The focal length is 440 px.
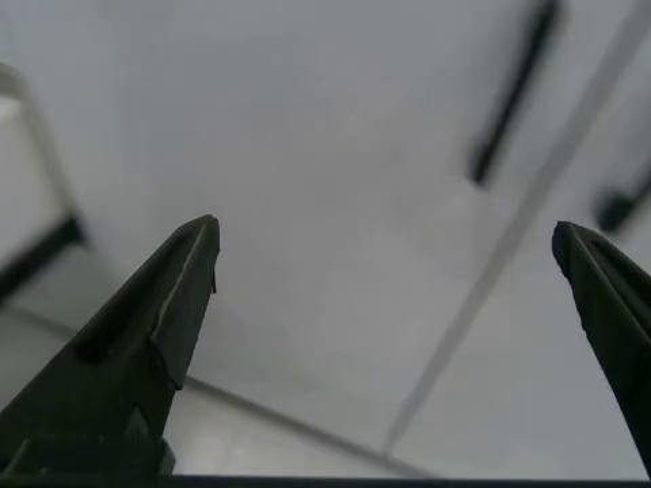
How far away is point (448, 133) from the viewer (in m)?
0.274

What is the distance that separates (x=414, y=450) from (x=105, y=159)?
48.5 centimetres

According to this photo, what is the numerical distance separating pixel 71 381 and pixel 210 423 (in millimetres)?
691

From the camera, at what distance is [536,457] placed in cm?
46.9

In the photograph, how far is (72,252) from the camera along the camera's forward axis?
0.573 m

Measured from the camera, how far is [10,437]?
65 millimetres

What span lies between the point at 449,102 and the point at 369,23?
0.212 feet

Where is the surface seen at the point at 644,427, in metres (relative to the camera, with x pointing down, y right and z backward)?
(0.036, 0.063, -0.082)

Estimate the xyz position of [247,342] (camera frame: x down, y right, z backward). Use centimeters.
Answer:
(11.7, -9.1, -53.3)

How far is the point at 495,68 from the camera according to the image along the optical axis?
24.0 cm

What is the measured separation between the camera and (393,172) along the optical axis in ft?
1.007

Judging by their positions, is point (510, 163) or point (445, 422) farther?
point (445, 422)

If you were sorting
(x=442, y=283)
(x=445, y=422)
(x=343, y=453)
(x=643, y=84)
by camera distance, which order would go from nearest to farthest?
1. (x=643, y=84)
2. (x=442, y=283)
3. (x=445, y=422)
4. (x=343, y=453)

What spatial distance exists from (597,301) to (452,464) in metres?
0.530

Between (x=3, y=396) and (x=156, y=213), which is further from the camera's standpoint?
(x=3, y=396)

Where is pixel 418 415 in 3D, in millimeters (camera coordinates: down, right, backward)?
(196, 107, -500)

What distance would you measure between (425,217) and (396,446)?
14.83 inches

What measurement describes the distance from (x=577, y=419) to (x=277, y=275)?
1.040ft

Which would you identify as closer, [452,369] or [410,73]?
[410,73]

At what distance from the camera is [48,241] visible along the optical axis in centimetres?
50.7

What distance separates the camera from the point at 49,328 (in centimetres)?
80.7

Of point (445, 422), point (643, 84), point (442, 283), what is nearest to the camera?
point (643, 84)

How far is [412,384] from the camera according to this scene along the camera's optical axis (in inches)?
18.23
